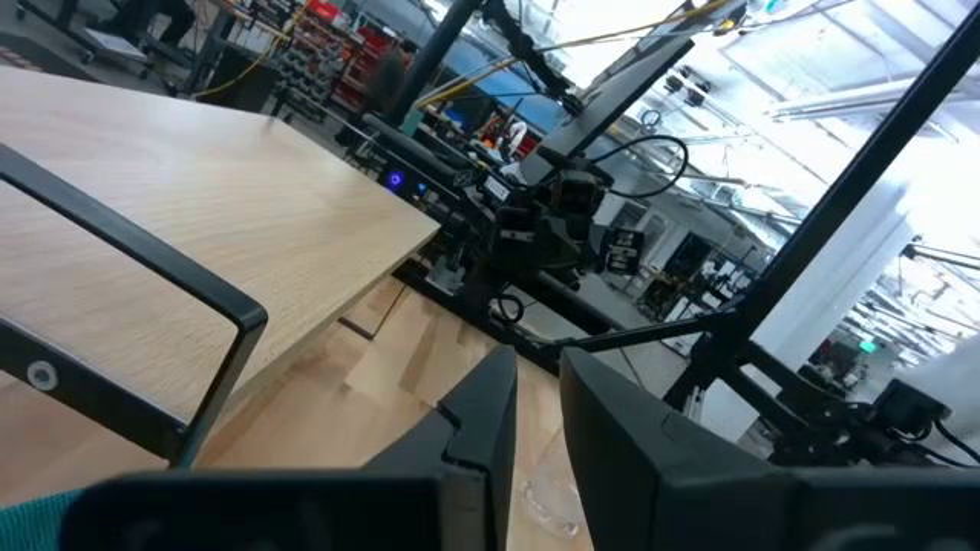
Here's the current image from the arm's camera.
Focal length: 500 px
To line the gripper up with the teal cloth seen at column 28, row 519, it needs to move 6.8 inches left.
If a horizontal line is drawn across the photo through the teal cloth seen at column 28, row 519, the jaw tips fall above it.
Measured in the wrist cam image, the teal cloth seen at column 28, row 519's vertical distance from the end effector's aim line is 3.2 inches down.
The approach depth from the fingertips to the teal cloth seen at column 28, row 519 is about 1.4 inches.
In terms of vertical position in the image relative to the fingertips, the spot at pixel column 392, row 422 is further down.
